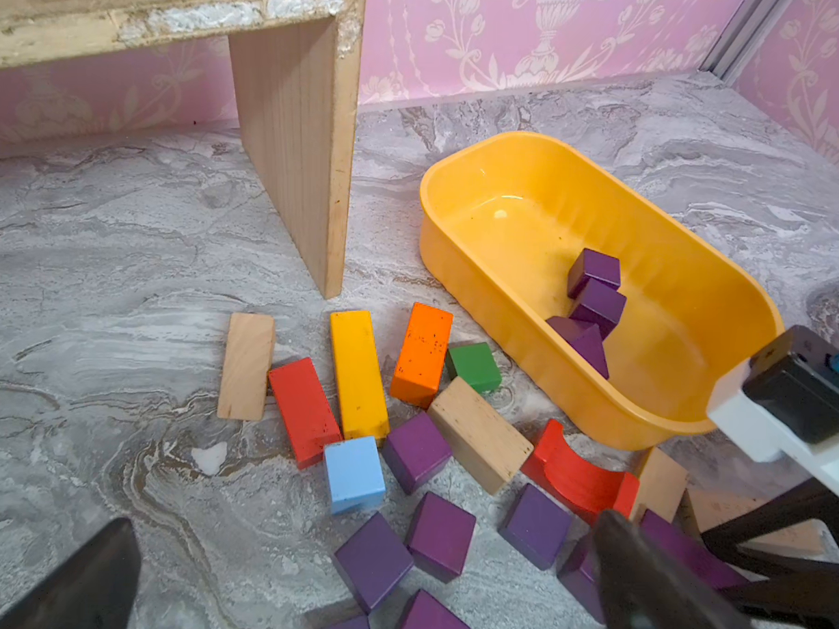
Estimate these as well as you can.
If the gripper swept sideways toward the green cube located at (470, 359), which of its sides, left or right, would the gripper reach first, as seen from the camera?
A) left
B) right
Answer: A
Should a stitched panorama frame go on the right or left edge to reveal more space on the side of the gripper opposite the green cube located at (470, 359)?
A) right
B) left
Answer: B
